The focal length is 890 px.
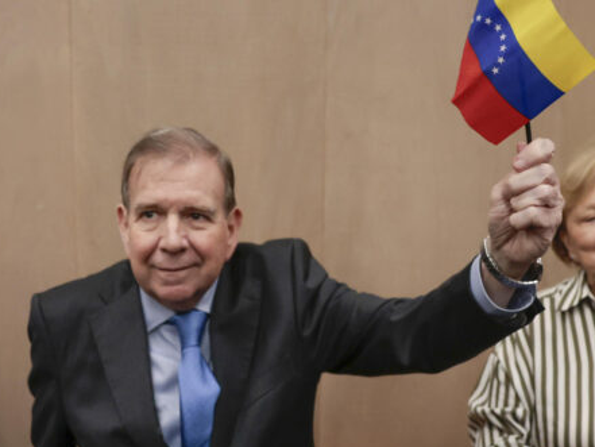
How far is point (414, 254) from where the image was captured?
2659mm

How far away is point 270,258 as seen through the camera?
1765mm

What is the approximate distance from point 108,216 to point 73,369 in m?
0.94

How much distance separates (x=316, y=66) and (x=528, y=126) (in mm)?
1286

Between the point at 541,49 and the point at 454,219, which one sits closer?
the point at 541,49

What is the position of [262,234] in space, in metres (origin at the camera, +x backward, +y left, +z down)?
(-2.61, 0.10, 0.03)

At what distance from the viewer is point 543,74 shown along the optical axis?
1.27 m

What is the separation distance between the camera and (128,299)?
1.70 meters

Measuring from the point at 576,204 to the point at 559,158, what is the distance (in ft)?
1.85

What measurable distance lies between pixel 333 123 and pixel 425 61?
32cm

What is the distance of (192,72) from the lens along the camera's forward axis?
8.18ft

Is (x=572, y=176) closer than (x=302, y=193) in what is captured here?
Yes

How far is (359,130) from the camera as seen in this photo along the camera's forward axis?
2.57 m

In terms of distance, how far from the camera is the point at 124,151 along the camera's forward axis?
8.30 ft

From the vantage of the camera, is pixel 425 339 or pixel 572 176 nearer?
pixel 425 339

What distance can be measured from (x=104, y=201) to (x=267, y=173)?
0.47 metres

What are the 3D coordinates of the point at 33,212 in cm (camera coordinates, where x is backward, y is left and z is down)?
(-257, 74, -3)

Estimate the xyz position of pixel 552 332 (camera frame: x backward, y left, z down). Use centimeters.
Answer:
(-210, -61, 26)

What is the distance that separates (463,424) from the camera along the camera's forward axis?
2792 millimetres

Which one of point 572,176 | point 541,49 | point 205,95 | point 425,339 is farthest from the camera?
point 205,95

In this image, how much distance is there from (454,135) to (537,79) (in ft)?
4.30

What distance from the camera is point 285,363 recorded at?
65.3 inches

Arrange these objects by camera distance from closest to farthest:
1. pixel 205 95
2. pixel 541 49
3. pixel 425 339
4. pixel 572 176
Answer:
pixel 541 49
pixel 425 339
pixel 572 176
pixel 205 95
